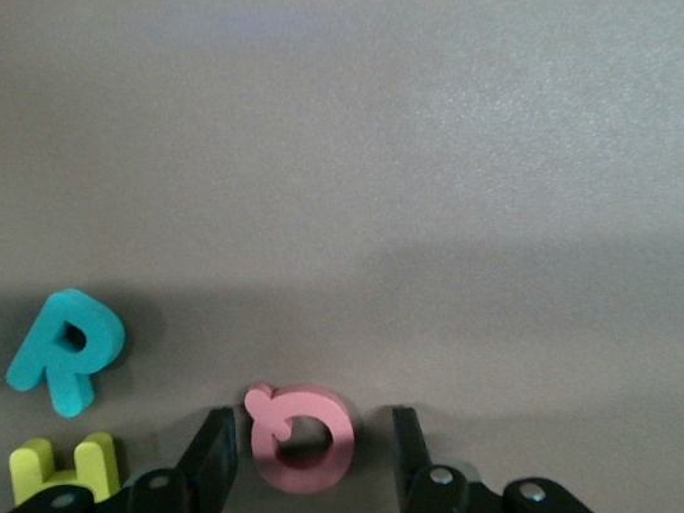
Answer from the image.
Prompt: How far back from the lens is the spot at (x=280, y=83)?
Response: It's 15.1 centimetres away.

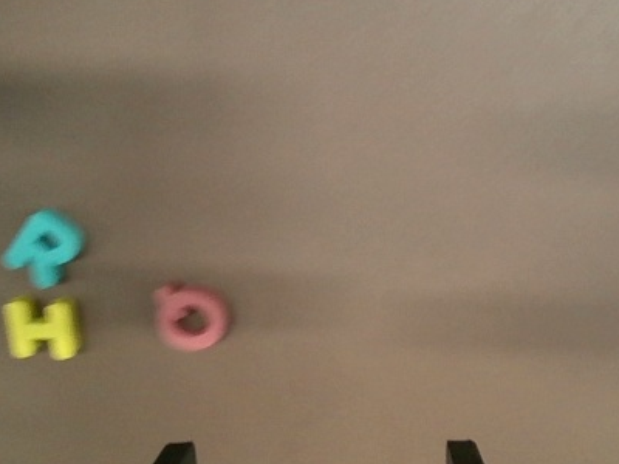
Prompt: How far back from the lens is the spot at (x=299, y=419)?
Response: It's 32.8 centimetres away.

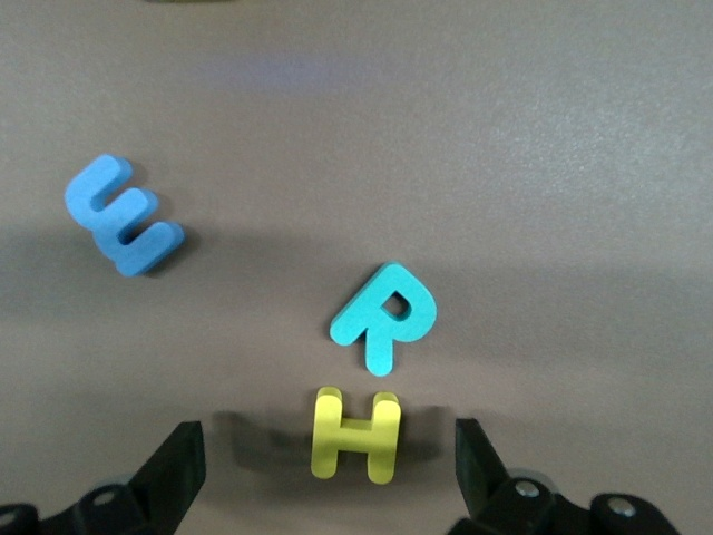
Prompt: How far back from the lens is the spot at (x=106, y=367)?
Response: It's 15.8 centimetres away.

